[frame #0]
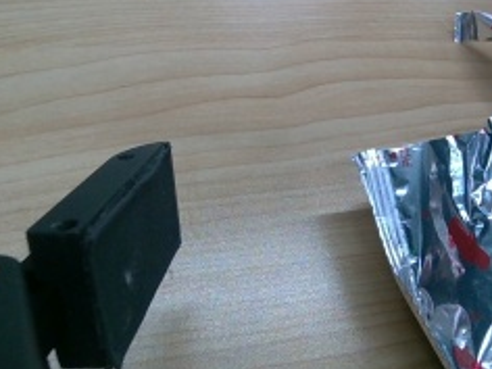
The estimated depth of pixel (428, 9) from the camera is 222 mm.
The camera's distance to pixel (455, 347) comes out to 127 mm.
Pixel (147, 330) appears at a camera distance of 134 mm.
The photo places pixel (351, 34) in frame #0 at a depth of 206 mm.
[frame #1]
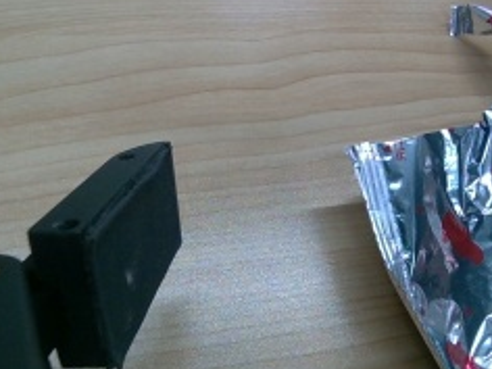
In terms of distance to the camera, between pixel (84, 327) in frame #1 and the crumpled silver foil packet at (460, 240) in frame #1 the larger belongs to the crumpled silver foil packet at (460, 240) in frame #1.
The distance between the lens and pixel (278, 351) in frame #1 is 130 mm.
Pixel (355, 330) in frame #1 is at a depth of 134 mm.
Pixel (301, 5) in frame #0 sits 214 mm from the camera.
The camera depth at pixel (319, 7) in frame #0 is 215 mm.
